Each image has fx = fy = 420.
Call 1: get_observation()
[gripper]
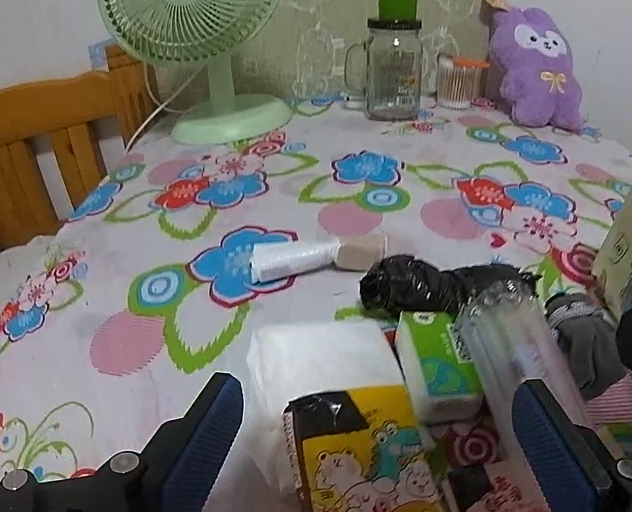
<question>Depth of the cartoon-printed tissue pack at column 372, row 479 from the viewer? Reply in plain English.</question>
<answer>13.5 cm, roughly.</answer>
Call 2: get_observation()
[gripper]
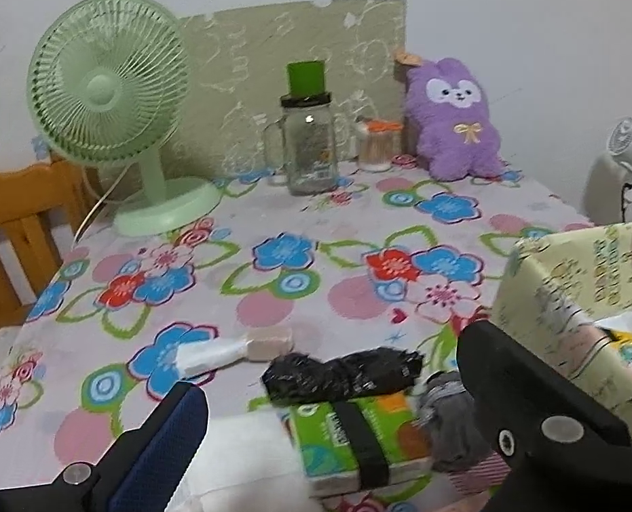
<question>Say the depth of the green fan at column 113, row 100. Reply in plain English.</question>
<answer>Approximately 41.1 cm.</answer>
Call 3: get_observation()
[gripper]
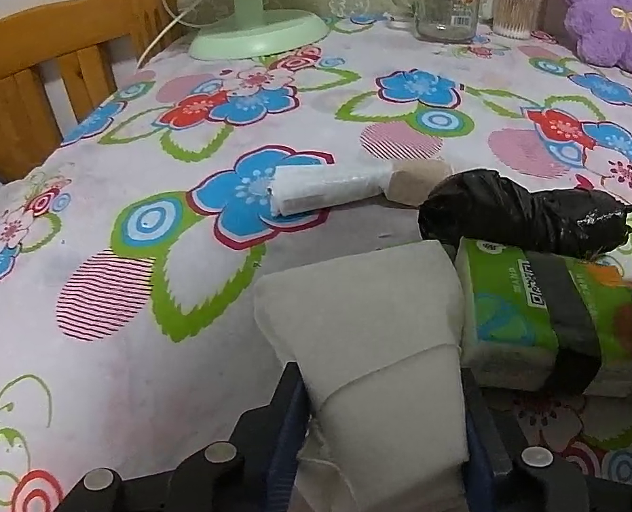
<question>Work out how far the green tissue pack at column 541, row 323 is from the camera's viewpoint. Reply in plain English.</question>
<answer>11.6 cm.</answer>
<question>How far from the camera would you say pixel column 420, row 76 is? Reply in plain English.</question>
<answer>34.2 cm, roughly.</answer>
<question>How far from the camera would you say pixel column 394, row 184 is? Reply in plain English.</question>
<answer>I'd estimate 20.0 cm.</answer>
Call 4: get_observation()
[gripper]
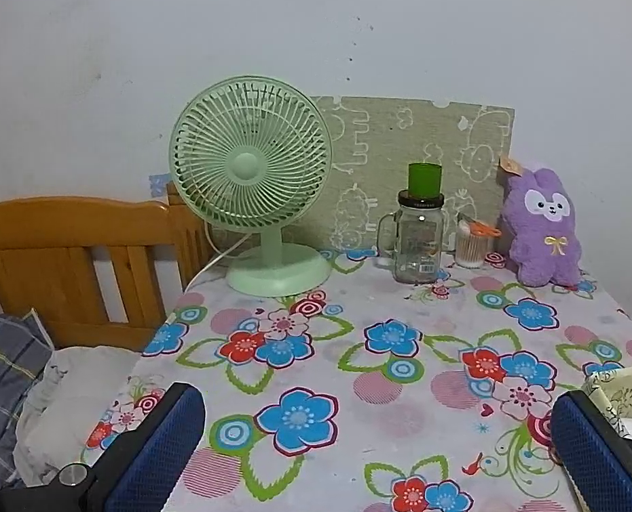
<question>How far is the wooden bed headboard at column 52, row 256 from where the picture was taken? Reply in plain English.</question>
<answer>About 81.8 cm from the camera.</answer>
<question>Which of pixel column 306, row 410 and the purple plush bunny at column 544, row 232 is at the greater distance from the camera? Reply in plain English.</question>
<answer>Farther: the purple plush bunny at column 544, row 232</answer>
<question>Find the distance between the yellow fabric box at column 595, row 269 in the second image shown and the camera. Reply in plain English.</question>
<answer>Somewhere near 25.4 cm.</answer>
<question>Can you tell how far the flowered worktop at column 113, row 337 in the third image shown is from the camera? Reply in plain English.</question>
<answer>17.0 cm from the camera.</answer>
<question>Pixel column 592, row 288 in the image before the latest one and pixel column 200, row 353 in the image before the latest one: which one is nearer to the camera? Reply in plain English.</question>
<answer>Pixel column 592, row 288 in the image before the latest one is nearer.</answer>
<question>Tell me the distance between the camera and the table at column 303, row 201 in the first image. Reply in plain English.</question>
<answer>Maybe 37.1 cm.</answer>
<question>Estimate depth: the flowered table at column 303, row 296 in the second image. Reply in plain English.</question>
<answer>Looks like 38.6 cm.</answer>
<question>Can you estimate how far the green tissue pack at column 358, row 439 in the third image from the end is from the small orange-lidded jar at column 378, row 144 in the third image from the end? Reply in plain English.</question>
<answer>It comes to 50.2 cm.</answer>
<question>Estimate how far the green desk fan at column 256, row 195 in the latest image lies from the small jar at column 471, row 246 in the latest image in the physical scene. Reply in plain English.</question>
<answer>I get 38.3 cm.</answer>
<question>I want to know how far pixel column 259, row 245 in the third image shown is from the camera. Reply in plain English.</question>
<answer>About 20.2 cm from the camera.</answer>
